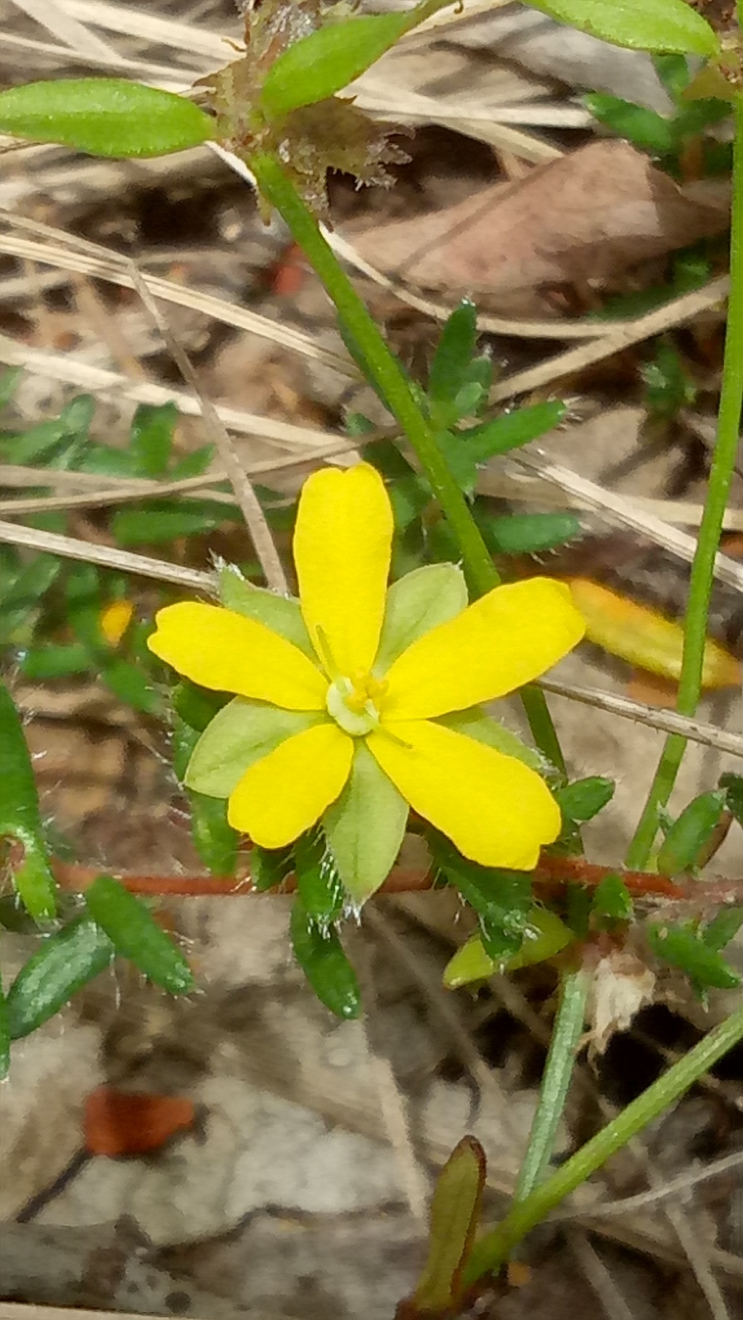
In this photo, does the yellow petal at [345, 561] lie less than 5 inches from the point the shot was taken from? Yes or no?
Yes
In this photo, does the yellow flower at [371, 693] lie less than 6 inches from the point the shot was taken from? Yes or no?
Yes
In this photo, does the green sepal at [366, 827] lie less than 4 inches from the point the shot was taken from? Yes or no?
Yes
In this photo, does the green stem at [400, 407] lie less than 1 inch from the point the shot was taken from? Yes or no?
No
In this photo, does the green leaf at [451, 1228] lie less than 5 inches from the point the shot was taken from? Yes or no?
Yes
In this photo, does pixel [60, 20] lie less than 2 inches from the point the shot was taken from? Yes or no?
No
